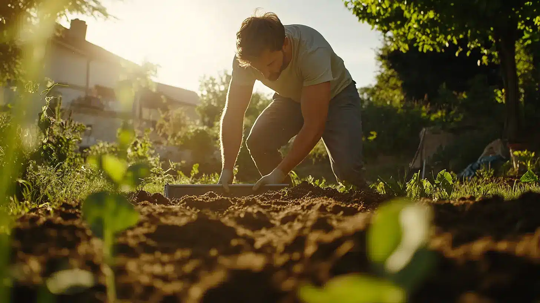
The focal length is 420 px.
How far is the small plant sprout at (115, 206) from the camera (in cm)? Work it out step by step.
Edge pixels: (124, 124), (108, 302)
Actual span ≈ 21.5 cm
Apparent span = √((124 - 108)² + (302 - 124)²) = 179 px
Distance from the camera = focal length · actual span / apparent span = 420 · 21.5 / 179 = 50.4 cm
